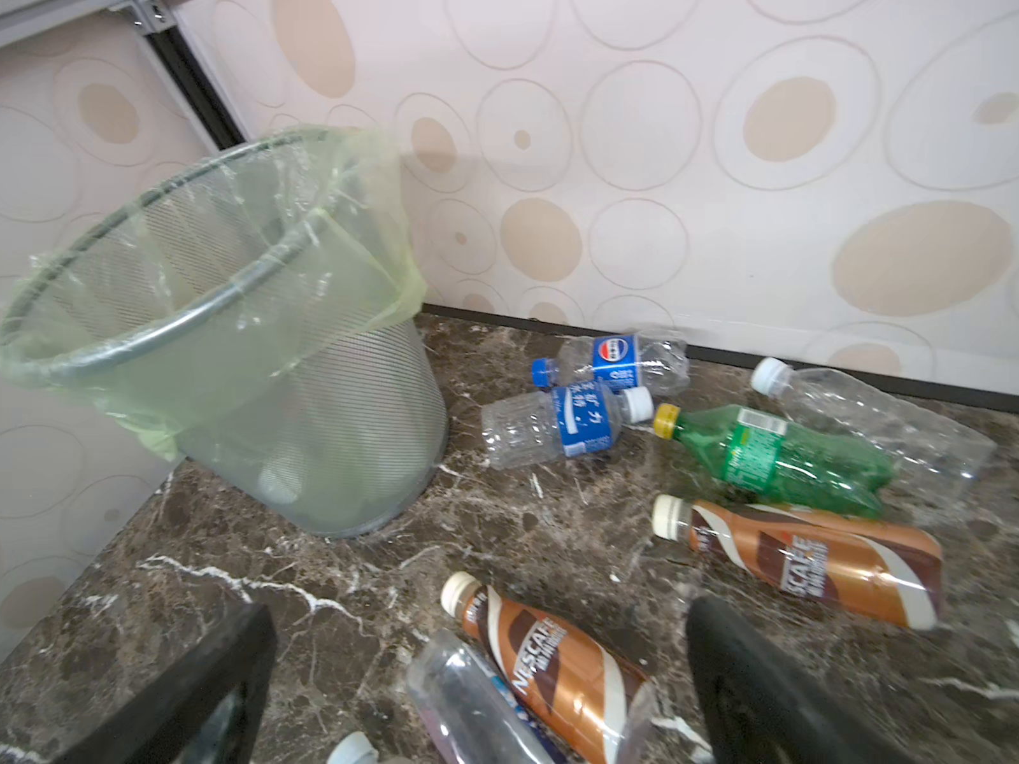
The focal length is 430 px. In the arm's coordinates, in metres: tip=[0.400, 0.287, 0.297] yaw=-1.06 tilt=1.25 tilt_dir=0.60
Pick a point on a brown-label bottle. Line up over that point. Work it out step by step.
Brown-label bottle: pixel (576, 686)
Spot straight below the gripper: (578, 743)
Gap right in the picture ≈ 0.004 m
Gap up in the picture ≈ 0.025 m
Picture right, in the arm's axes = (cos(yaw), sin(yaw)) = (cos(-1.06), sin(-1.06)) = (0.489, -0.872)
Picture up, in the arm's axes = (-sin(yaw), cos(yaw)) = (0.872, 0.489)
Move = gap right * picture right + gap up * picture up = 0.004 * (0.489, -0.872) + 0.025 * (0.872, 0.489) = (0.024, 0.009) m
Target = tip + move = (0.400, 0.287) + (0.024, 0.009) = (0.424, 0.296) m
Distance to move = sqrt(0.024^2 + 0.009^2) = 0.026 m
Lined up to begin with (within 0.02 m)? 0.026 >= 0.02, so no
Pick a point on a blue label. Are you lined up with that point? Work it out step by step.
Blue label: pixel (584, 425)
Spot straight below the gripper: (578, 743)
Gap right in the picture ≈ 0.043 m
Gap up in the picture ≈ 0.211 m
Picture right, in the arm's axes = (cos(yaw), sin(yaw)) = (cos(-1.06), sin(-1.06)) = (0.489, -0.872)
Picture up, in the arm's axes = (-sin(yaw), cos(yaw)) = (0.872, 0.489)
Move = gap right * picture right + gap up * picture up = 0.043 * (0.489, -0.872) + 0.211 * (0.872, 0.489) = (0.205, 0.066) m
Target = tip + move = (0.400, 0.287) + (0.205, 0.066) = (0.605, 0.353) m
Distance to move = sqrt(0.205^2 + 0.066^2) = 0.215 m
Lined up (within 0.02 m)? 0.215 >= 0.02, so no
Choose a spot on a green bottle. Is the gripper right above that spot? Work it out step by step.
Green bottle: pixel (805, 468)
Spot straight below the gripper: (578, 743)
Gap right in the picture ≈ 0.193 m
Gap up in the picture ≈ 0.144 m
Picture right, in the arm's axes = (cos(yaw), sin(yaw)) = (cos(-1.06), sin(-1.06)) = (0.489, -0.872)
Picture up, in the arm's axes = (-sin(yaw), cos(yaw)) = (0.872, 0.489)
Move = gap right * picture right + gap up * picture up = 0.193 * (0.489, -0.872) + 0.144 * (0.872, 0.489) = (0.220, -0.098) m
Target = tip + move = (0.400, 0.287) + (0.220, -0.098) = (0.620, 0.189) m
Distance to move = sqrt(0.220^2 + (-0.098)^2) = 0.241 m
Lined up (within 0.02 m)? 0.241 >= 0.02, so no
